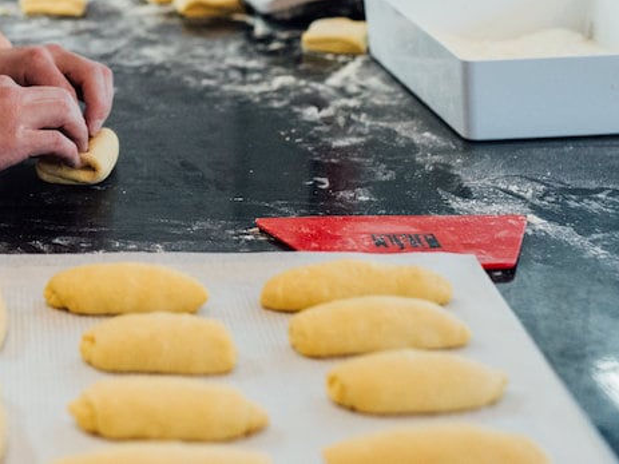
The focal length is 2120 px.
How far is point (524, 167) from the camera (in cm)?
177.3
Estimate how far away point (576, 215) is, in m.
1.667
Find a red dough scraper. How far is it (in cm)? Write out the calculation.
Pixel: (404, 237)
Endpoints: (260, 226), (522, 240)
Apparent span = √((522 - 260)² + (240 - 226)²) = 262 px
Real span ≈ 20.2 cm
Distance from the camera = focal length · real span / apparent span = 2120 · 20.2 / 262 = 163.5 cm
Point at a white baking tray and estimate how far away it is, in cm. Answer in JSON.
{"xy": [560, 84], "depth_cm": 181.1}
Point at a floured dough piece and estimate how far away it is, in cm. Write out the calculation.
Pixel: (166, 409)
Endpoints: (68, 405), (266, 413)
Apparent span = √((266 - 68)² + (413 - 405)²) = 198 px
Real span ≈ 13.0 cm
Distance from the camera = focal length · real span / apparent span = 2120 · 13.0 / 198 = 139.2 cm
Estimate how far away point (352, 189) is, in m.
1.736
